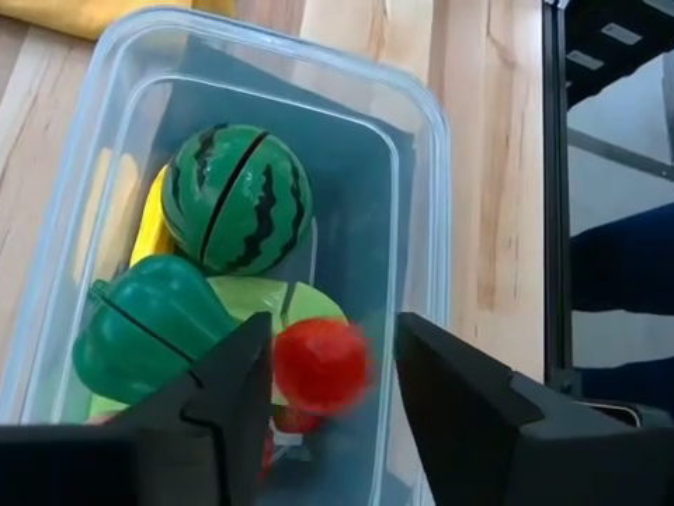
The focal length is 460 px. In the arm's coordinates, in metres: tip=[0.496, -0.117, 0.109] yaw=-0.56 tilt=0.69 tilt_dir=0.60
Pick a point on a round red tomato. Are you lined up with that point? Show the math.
Round red tomato: pixel (322, 367)
Where the gripper would land if lowered straight down: (305, 346)
Offset right in the image ≈ 0.005 m
Offset up in the image ≈ -0.006 m
Image right, in the arm's axes = (cos(yaw), sin(yaw)) = (cos(-0.56), sin(-0.56)) = (0.847, -0.531)
Image up, in the arm's axes = (-sin(yaw), cos(yaw)) = (0.531, 0.847)
Move = offset right × image right + offset up × image up = 0.005 × (0.847, -0.531) + (-0.006) × (0.531, 0.847) = (0.001, -0.008) m
Goal = tip + move = (0.496, -0.117) + (0.001, -0.008) = (0.497, -0.125) m
Distance to move = √(0.001² + (-0.008)²) = 0.008 m
Lined up (within 0.02 m)? 0.008 < 0.02, so yes
